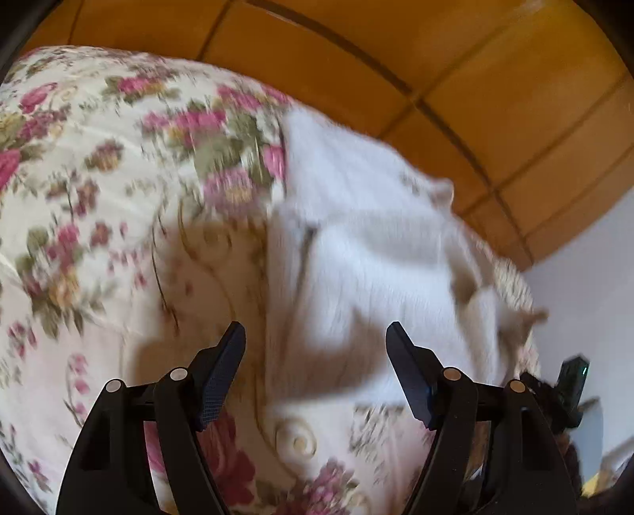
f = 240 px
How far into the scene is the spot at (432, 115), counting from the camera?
I'd estimate 40.3 cm.
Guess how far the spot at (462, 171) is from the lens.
The camera is 51.7 cm from the spot at (462, 171).
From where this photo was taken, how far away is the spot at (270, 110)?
Maybe 26.6 cm.
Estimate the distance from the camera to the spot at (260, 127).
Estimated at 23.9 cm.
